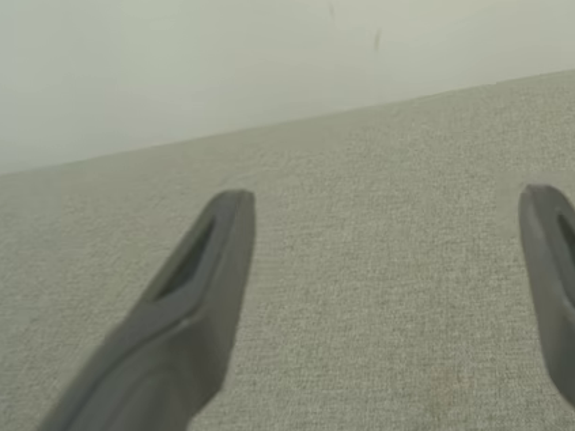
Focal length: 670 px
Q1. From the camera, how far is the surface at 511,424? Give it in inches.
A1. 8.2 in

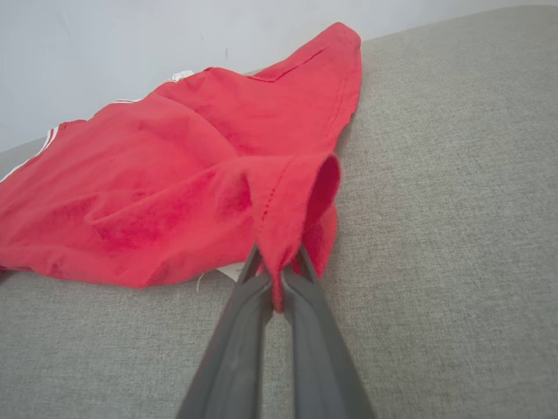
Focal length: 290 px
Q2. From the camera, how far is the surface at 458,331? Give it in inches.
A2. 4.2 in

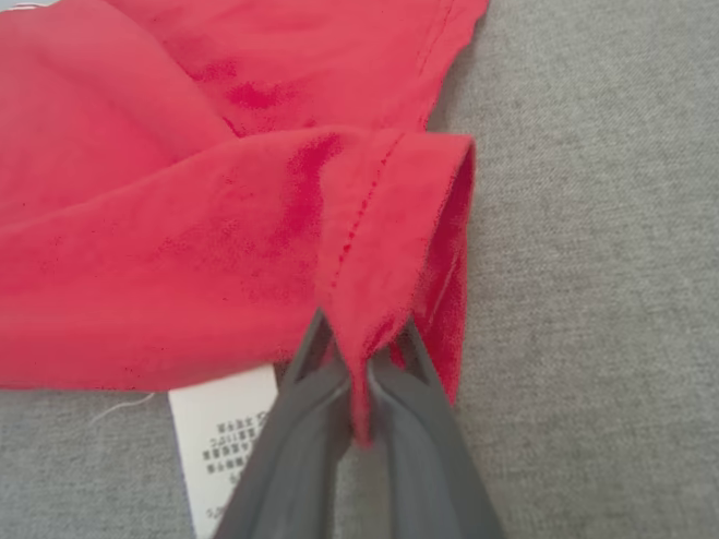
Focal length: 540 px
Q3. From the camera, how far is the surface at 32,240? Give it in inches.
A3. 6.5 in

